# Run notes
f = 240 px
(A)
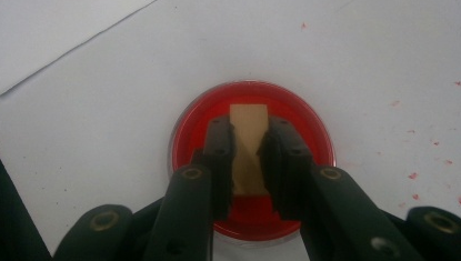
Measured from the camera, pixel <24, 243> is 0.108 m away.
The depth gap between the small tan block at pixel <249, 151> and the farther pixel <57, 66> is 0.039 m.
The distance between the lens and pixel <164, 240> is 0.050 m.
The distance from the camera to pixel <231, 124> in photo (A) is 0.097 m.
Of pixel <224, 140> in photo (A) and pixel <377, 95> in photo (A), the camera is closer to pixel <224, 140> in photo (A).
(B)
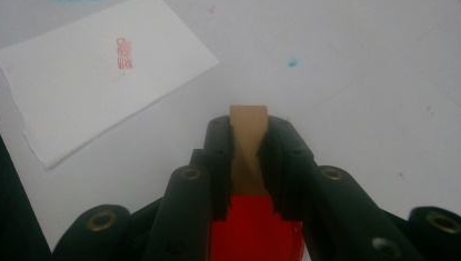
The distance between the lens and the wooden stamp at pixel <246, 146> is 0.097 m.
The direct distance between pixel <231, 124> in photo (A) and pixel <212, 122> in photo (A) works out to 0.015 m.
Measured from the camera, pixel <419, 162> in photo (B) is 0.205 m away.
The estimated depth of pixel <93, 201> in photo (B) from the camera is 0.155 m.
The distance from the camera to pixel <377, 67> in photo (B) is 0.241 m.
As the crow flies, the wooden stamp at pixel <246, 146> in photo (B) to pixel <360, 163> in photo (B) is 0.142 m.
